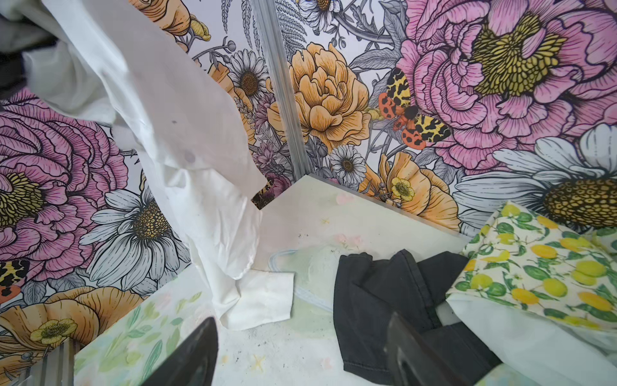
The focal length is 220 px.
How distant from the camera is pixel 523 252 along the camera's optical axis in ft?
0.939

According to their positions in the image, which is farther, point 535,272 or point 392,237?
point 392,237

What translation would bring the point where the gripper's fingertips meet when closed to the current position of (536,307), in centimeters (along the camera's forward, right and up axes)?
(14.1, 25.7, -5.4)

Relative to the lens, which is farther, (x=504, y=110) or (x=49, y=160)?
(x=49, y=160)

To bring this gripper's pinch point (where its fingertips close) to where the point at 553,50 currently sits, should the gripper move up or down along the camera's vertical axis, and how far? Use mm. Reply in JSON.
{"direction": "up", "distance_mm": 227}

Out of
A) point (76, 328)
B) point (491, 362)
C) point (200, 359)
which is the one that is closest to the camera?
point (200, 359)

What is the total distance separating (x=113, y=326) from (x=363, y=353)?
0.537m

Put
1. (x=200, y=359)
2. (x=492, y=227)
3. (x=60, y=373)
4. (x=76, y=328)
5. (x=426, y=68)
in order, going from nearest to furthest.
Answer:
(x=200, y=359) < (x=492, y=227) < (x=426, y=68) < (x=60, y=373) < (x=76, y=328)

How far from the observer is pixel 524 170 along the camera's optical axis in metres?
0.343

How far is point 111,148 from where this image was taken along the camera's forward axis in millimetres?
427

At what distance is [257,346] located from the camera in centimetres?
38.5

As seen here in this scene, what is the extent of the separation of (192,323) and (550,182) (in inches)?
26.32

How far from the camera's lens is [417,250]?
45.0 cm

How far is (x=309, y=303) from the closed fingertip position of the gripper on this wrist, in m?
0.352

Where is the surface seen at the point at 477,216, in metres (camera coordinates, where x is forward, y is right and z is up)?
(0.436, 0.354, -0.024)

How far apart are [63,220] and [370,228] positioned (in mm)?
631

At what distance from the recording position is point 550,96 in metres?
0.285

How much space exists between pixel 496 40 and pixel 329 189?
44.4 centimetres

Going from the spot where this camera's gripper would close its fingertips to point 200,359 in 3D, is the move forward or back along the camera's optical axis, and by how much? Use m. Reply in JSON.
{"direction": "back", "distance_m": 0.018}

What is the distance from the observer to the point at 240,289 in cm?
43.7

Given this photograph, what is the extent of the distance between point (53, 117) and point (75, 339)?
0.454 m

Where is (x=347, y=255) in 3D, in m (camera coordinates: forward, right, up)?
(0.446, 0.094, -0.099)

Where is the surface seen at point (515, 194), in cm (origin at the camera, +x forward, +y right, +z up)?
(36.9, 36.5, 1.6)

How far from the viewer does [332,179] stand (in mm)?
721

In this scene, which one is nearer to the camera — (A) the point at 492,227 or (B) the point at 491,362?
(B) the point at 491,362

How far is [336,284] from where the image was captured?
425 millimetres

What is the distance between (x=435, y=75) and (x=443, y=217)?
28.2 centimetres
